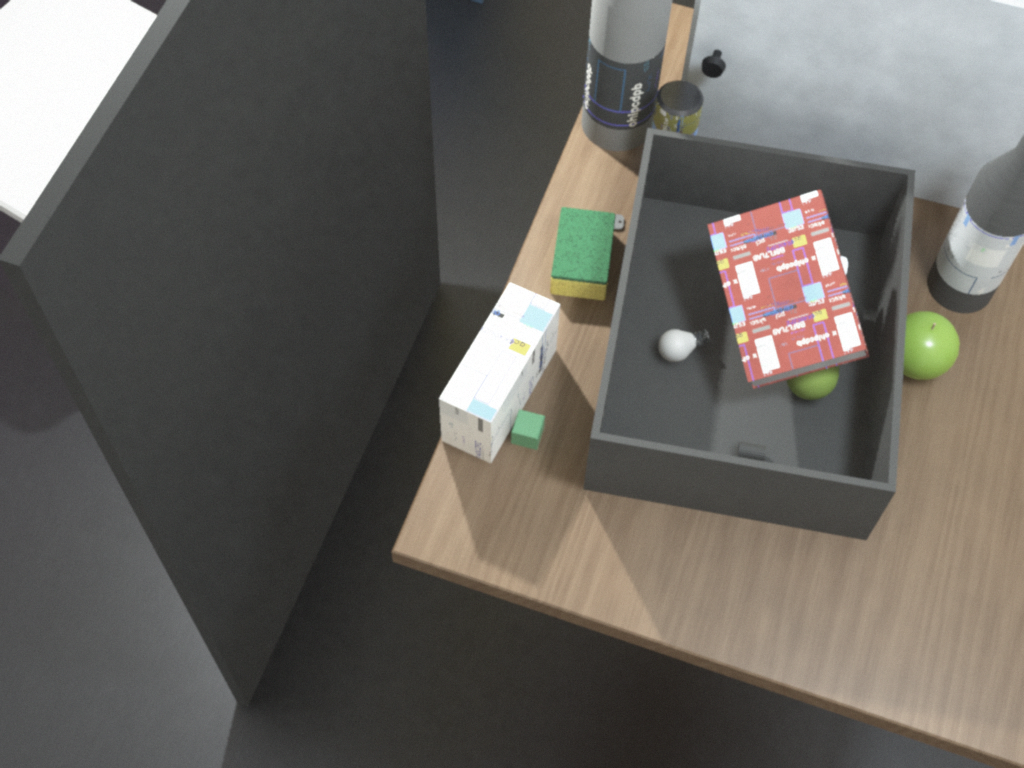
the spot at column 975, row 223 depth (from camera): 1.5 meters.
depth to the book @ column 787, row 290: 1.4 meters.
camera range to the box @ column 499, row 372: 1.4 meters.
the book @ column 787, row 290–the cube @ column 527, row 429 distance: 0.3 meters.
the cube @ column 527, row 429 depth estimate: 1.5 meters.
